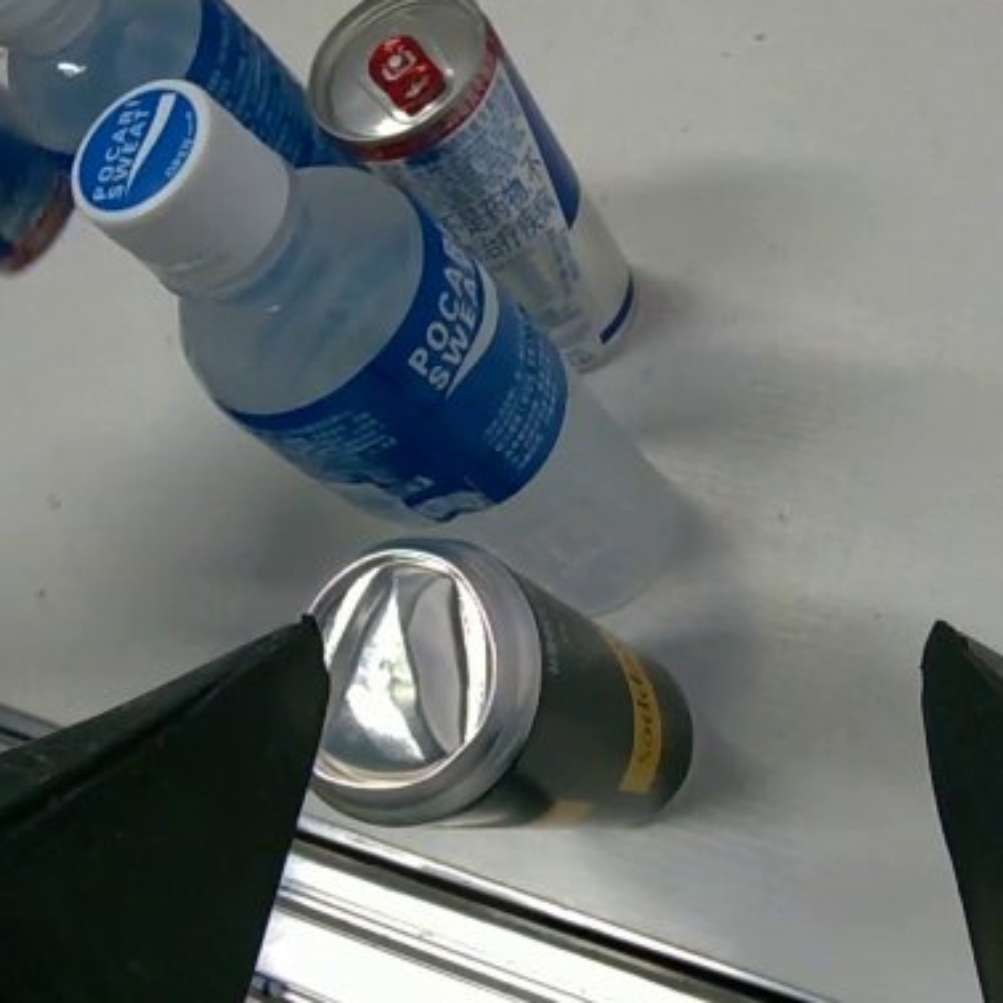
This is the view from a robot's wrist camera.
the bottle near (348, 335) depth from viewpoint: 0.20 metres.
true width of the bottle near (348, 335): 0.06 metres.
